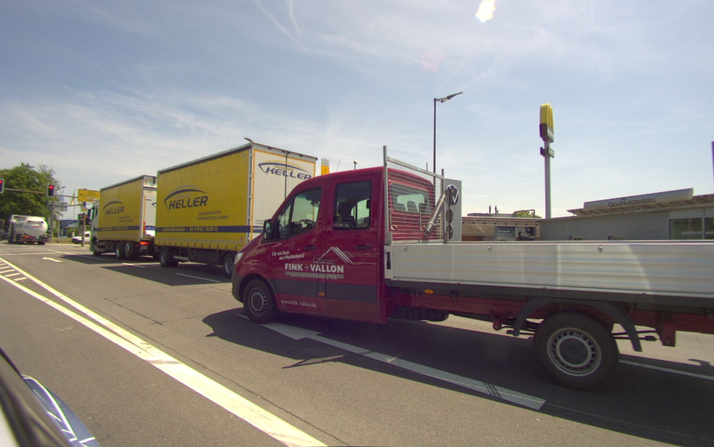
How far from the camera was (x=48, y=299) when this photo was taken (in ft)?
26.1

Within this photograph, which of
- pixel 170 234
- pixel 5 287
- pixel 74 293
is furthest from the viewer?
pixel 170 234

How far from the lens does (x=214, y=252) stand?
12.9 metres

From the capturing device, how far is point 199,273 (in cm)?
1324

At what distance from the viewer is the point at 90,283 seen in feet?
34.8

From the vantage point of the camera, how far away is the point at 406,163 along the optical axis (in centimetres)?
456

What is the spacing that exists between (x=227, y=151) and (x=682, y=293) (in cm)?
1138

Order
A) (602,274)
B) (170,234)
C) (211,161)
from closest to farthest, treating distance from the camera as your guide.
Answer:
(602,274) < (211,161) < (170,234)

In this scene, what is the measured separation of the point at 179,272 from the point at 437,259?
11702 mm

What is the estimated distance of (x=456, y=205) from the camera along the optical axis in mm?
5224

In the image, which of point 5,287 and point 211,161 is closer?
point 5,287

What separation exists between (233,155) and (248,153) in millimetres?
1004

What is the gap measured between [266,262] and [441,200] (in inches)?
109

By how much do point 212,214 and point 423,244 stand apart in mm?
9795

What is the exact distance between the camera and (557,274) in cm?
345

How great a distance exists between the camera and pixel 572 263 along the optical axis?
337cm

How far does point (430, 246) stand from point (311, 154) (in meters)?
8.49

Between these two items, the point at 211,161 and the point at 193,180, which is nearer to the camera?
the point at 211,161

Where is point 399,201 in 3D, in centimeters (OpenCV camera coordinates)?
(58, -24, 445)

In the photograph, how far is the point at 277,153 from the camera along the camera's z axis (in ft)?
37.3

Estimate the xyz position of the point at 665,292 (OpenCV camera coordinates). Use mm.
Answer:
(2560, 557, 3029)

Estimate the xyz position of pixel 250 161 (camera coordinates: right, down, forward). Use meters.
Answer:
(-2.96, -1.73, 10.90)

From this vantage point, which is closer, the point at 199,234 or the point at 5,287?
the point at 5,287
